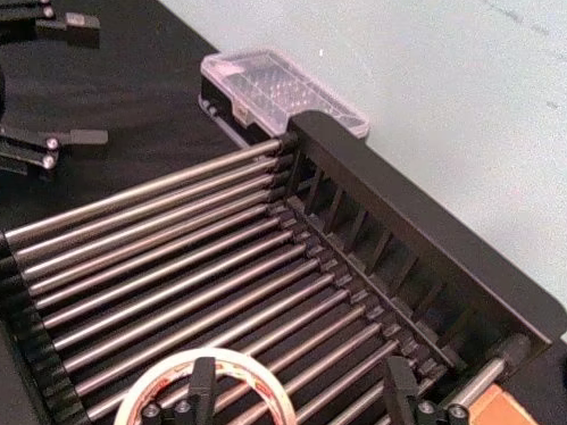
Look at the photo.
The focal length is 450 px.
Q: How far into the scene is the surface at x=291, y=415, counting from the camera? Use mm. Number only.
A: 233
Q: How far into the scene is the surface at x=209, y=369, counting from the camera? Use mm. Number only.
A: 169
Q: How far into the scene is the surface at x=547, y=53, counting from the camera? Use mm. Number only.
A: 281
